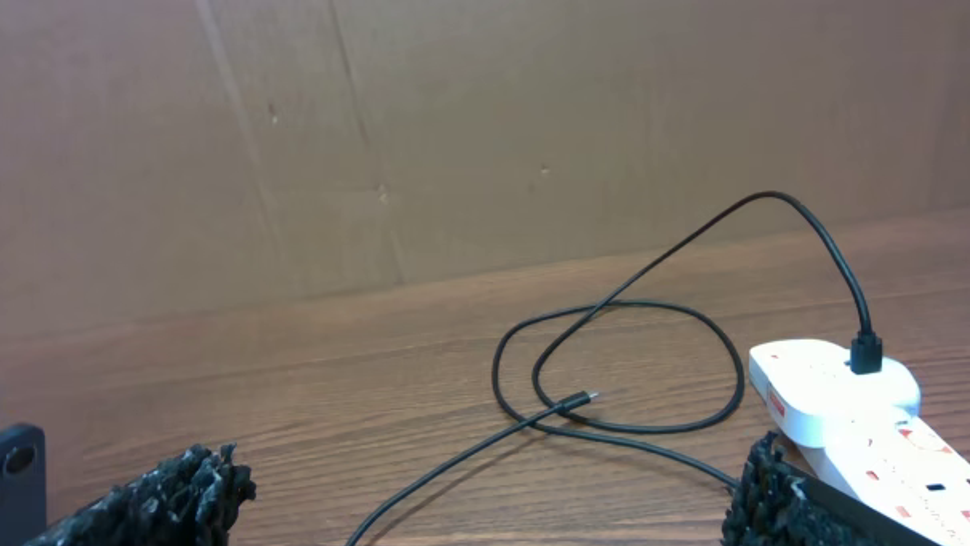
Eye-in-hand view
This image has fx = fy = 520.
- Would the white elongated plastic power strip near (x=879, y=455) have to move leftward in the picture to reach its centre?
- yes
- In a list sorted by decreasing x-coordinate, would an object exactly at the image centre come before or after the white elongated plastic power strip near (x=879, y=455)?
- after
